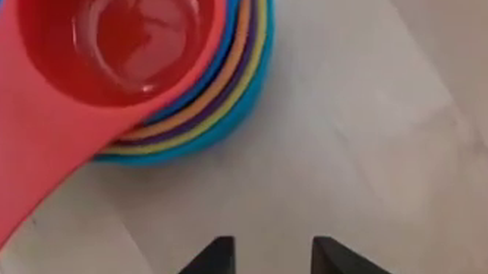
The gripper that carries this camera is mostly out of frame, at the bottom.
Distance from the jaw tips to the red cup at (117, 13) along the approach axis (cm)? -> 6.2 cm
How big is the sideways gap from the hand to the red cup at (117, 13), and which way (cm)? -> 4.7 cm left
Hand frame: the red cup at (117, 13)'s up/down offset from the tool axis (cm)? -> 5.2 cm up
